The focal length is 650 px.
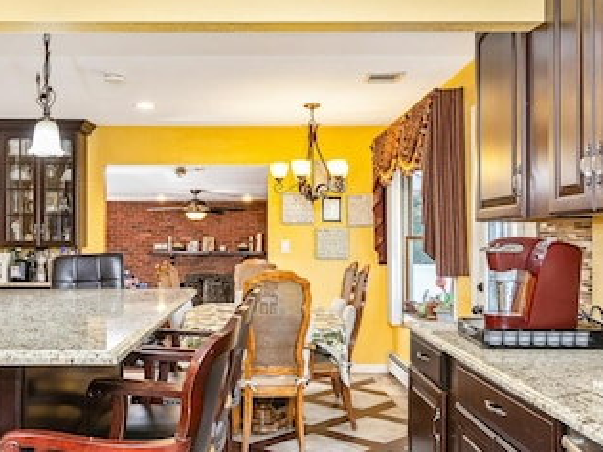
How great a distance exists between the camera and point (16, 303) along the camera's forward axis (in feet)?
8.47

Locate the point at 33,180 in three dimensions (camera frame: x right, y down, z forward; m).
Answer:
(-2.43, -0.40, 5.80)

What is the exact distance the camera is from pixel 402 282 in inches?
233

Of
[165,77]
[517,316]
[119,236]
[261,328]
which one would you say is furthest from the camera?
[119,236]

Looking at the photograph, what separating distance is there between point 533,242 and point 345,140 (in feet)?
13.2

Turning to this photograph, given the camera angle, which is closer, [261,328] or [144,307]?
[144,307]

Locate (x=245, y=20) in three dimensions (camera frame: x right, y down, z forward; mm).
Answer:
(-203, -738, 2372)

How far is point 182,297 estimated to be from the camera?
3.07m

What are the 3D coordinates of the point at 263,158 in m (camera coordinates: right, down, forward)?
(-0.37, -0.63, 6.17)

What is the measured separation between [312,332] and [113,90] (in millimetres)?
2258

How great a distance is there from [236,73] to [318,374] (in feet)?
6.96

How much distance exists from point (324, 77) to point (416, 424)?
246 centimetres

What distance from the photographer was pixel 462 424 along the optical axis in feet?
6.95

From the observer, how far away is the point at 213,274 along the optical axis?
35.6ft

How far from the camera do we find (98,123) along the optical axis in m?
5.98

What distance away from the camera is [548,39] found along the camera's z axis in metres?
2.30

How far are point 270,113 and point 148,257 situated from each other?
614 centimetres

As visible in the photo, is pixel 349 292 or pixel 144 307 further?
pixel 349 292

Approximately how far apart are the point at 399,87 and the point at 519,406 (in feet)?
11.0

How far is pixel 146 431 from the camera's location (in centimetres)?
192

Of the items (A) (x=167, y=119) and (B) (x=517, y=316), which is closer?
(B) (x=517, y=316)

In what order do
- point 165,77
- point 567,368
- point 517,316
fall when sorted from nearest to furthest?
1. point 567,368
2. point 517,316
3. point 165,77

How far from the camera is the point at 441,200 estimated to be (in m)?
4.16
